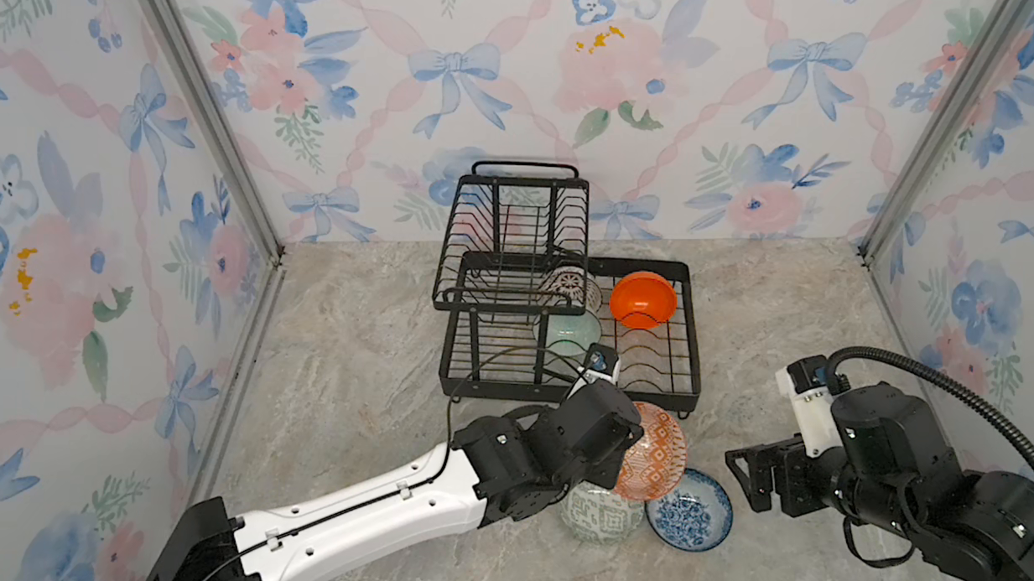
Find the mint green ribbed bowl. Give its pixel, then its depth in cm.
(569, 336), 106.4 cm
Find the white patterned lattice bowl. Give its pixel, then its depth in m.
(563, 293), 0.805 m
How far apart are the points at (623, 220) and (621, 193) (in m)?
0.07
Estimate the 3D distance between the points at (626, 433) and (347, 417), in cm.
57.7
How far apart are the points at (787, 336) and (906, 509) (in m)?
0.66
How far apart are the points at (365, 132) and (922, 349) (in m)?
1.06
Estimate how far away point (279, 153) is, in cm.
109.3
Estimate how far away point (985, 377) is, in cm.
95.6
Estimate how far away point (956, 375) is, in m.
1.03
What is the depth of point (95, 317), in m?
0.76
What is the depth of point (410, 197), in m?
1.18
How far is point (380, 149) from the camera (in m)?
1.09
